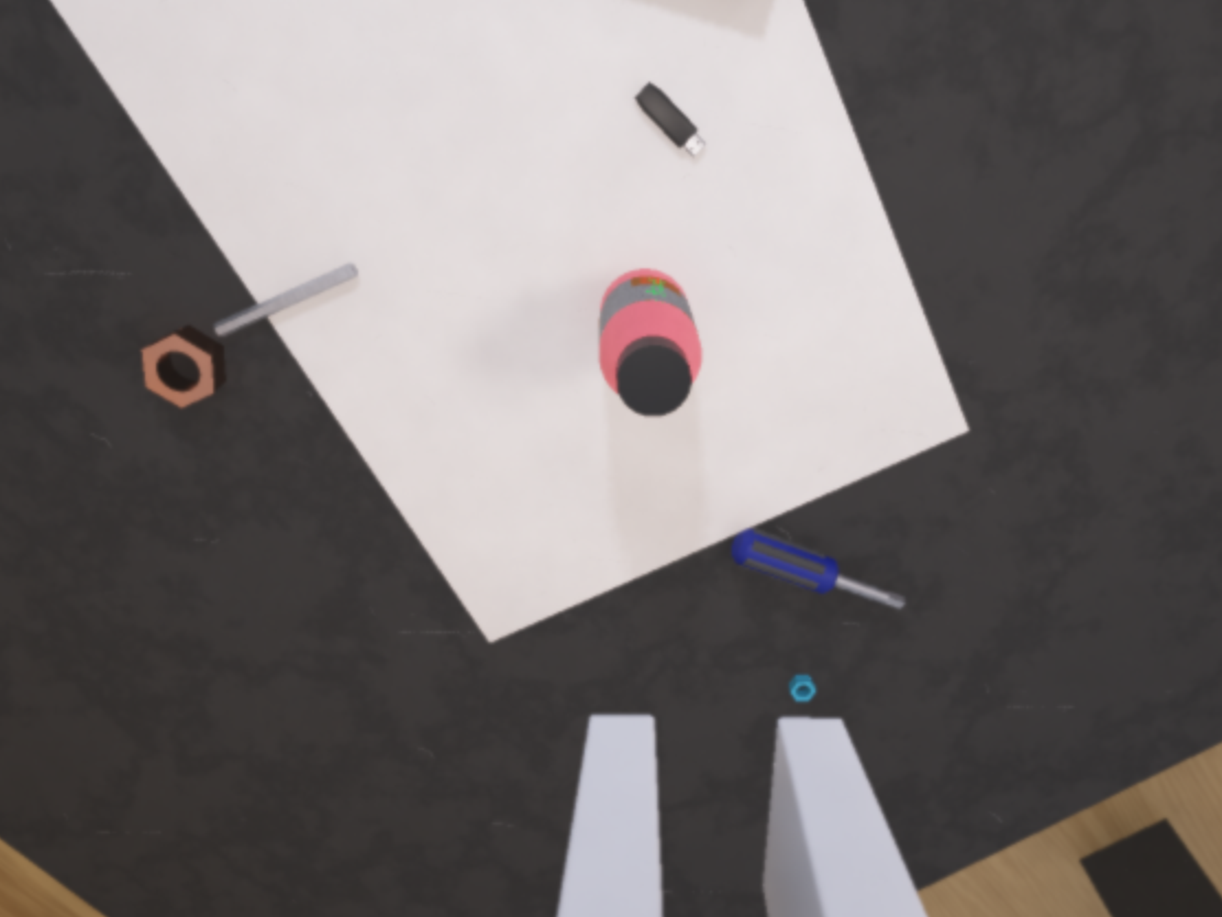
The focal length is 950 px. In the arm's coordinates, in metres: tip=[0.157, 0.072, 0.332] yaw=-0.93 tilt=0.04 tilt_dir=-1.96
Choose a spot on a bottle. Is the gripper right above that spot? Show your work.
Bottle: pixel (649, 341)
Spot straight below the gripper: (628, 204)
Error right in the picture ≈ 0.006 m
Error up in the picture ≈ -0.037 m
Picture right, in the arm's axes = (cos(yaw), sin(yaw)) = (cos(-0.93), sin(-0.93)) = (0.598, -0.802)
Picture up, in the arm's axes = (-sin(yaw), cos(yaw)) = (0.802, 0.598)
Move = error right · picture right + error up · picture up = 0.006 · (0.598, -0.802) + (-0.037) · (0.802, 0.598) = (-0.026, -0.027) m
New position = tip + move = (0.157, 0.072) + (-0.026, -0.027) = (0.131, 0.045) m
Length of the move = √((-0.026)² + (-0.027)²) = 0.037 m
Lined up (within 0.02 m)? 0.037 ≥ 0.02, so no
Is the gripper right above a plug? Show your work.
Plug: pixel (669, 119)
Spot straight below the gripper: (628, 204)
Error right in the picture ≈ 0.017 m
Error up in the picture ≈ 0.038 m
Picture right, in the arm's axes = (cos(yaw), sin(yaw)) = (cos(-0.93), sin(-0.93)) = (0.598, -0.802)
Picture up, in the arm's axes = (-sin(yaw), cos(yaw)) = (0.802, 0.598)
Move = error right · picture right + error up · picture up = 0.017 · (0.598, -0.802) + 0.038 · (0.802, 0.598) = (0.041, 0.009) m
New position = tip + move = (0.157, 0.072) + (0.041, 0.009) = (0.198, 0.081) m
Length of the move = √(0.041² + 0.009²) = 0.042 m
Lined up (within 0.02 m)? 0.042 ≥ 0.02, so no
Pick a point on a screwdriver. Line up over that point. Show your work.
Screwdriver: pixel (801, 566)
Spot straight below the gripper: (628, 204)
Error right in the picture ≈ 0.092 m
Error up in the picture ≈ -0.182 m
Picture right, in the arm's axes = (cos(yaw), sin(yaw)) = (cos(-0.93), sin(-0.93)) = (0.598, -0.802)
Picture up, in the arm's axes = (-sin(yaw), cos(yaw)) = (0.802, 0.598)
Move = error right · picture right + error up · picture up = 0.092 · (0.598, -0.802) + (-0.182) · (0.802, 0.598) = (-0.091, -0.183) m
New position = tip + move = (0.157, 0.072) + (-0.091, -0.183) = (0.066, -0.111) m
Length of the move = √((-0.091)² + (-0.183)²) = 0.204 m
Lined up before the move (within 0.02 m)? 0.204 ≥ 0.02, so no
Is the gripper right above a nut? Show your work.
Nut: pixel (176, 383)
Spot straight below the gripper: (628, 204)
Error right in the picture ≈ -0.220 m
Error up in the picture ≈ -0.086 m
Picture right, in the arm's axes = (cos(yaw), sin(yaw)) = (cos(-0.93), sin(-0.93)) = (0.598, -0.802)
Picture up, in the arm's axes = (-sin(yaw), cos(yaw)) = (0.802, 0.598)
Move = error right · picture right + error up · picture up = -0.220 · (0.598, -0.802) + (-0.086) · (0.802, 0.598) = (-0.201, 0.125) m
New position = tip + move = (0.157, 0.072) + (-0.201, 0.125) = (-0.044, 0.197) m
Length of the move = √((-0.201)² + 0.125²) = 0.237 m
Lined up (within 0.02 m)? 0.237 ≥ 0.02, so no
